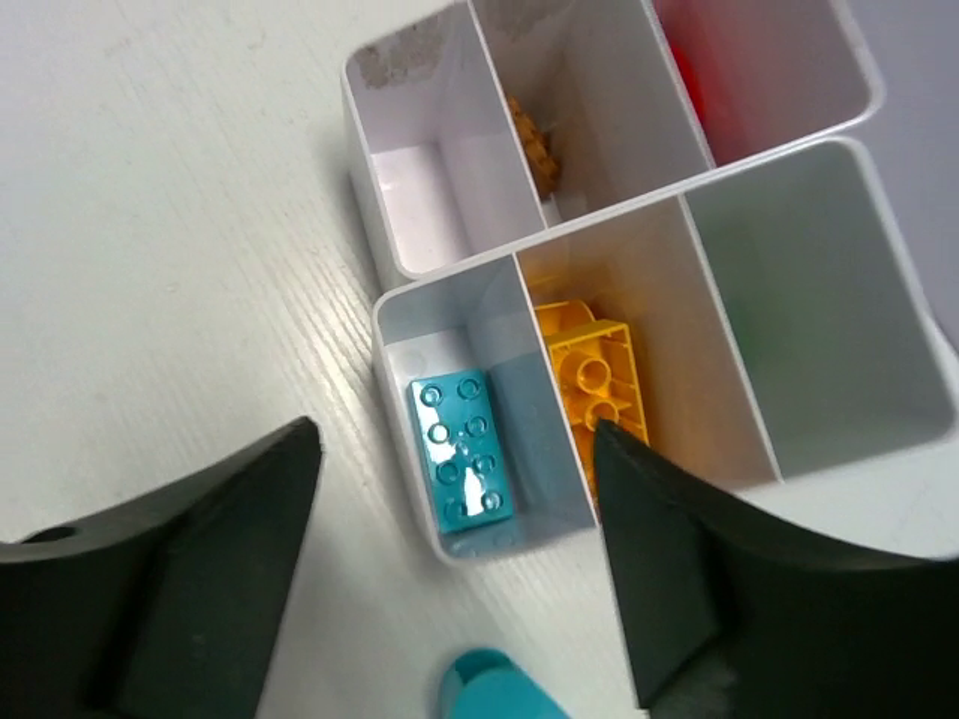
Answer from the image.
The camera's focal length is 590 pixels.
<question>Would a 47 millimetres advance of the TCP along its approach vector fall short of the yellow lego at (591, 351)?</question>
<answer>yes</answer>
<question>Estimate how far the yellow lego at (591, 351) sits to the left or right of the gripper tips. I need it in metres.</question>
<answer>right: 0.047 metres</answer>
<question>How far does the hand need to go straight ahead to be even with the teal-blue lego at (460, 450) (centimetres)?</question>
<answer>approx. 4.4 centimetres</answer>
